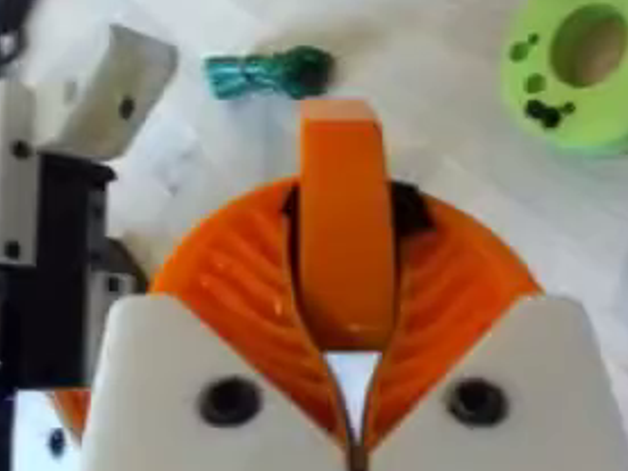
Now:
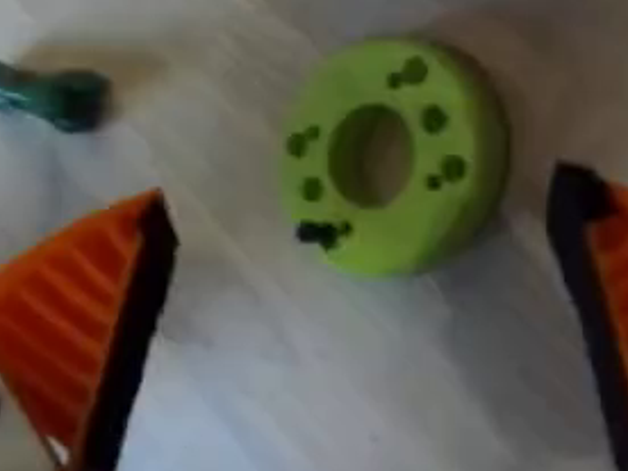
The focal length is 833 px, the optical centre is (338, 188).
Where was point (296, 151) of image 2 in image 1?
[518, 56]
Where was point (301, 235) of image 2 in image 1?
[529, 114]
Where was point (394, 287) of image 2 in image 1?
[609, 165]
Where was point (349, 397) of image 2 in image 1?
[567, 263]
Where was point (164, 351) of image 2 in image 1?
hidden
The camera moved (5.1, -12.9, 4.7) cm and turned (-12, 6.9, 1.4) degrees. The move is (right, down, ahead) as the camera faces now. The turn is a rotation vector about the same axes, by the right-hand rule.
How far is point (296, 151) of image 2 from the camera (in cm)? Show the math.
Match in image 1: (518, 56)
Lens distortion: small
Corrected for the turn = (518, 56) rotated by (12, -6.9, -1.4) degrees = (417, -131)
Parallax in y = -131 - 151 = -282 px
Pixels from centre = -131 - 188 = -319 px
Depth = (focal length * move down - pixels from centre * move ahead) / parallax = (833 * (-12.9) - (-319) * 4.7) / (-282) = (-10745.7 - (-1499.3)) / (-282) = -9246.4 / (-282) = 32.8 cm
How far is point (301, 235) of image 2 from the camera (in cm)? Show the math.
Match in image 1: (529, 114)
Lens distortion: small
Corrected for the turn = (529, 114) rotated by (12, -6.9, -1.4) degrees = (427, -68)
Parallax in y = -68 - 235 = -303 px
Pixels from centre = -68 - 188 = -256 px
Depth = (focal length * move down - pixels from centre * move ahead) / parallax = (833 * (-12.9) - (-256) * 4.7) / (-303) = (-10745.7 - (-1203.2)) / (-303) = -9542.5 / (-303) = 31.5 cm
